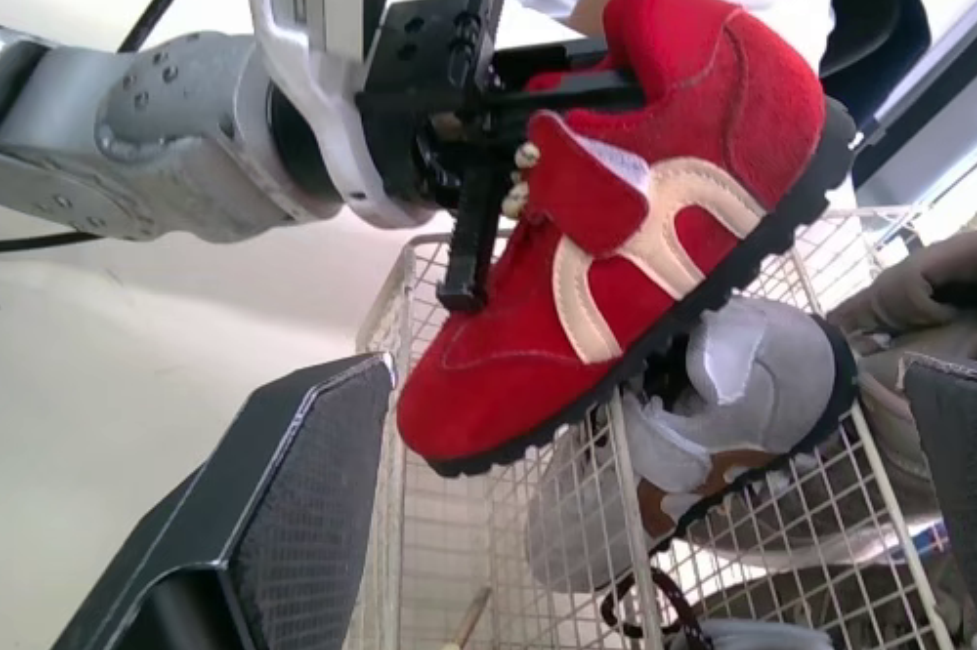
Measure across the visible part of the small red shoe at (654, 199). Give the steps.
True span ≈ 14.4 cm
Edge pixels: (469, 474), (768, 30)
Span in pixels = √((768 − 469)² + (474 − 30)²) = 535 px
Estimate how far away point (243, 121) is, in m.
0.217
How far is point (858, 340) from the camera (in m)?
0.277
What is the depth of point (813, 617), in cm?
26.9
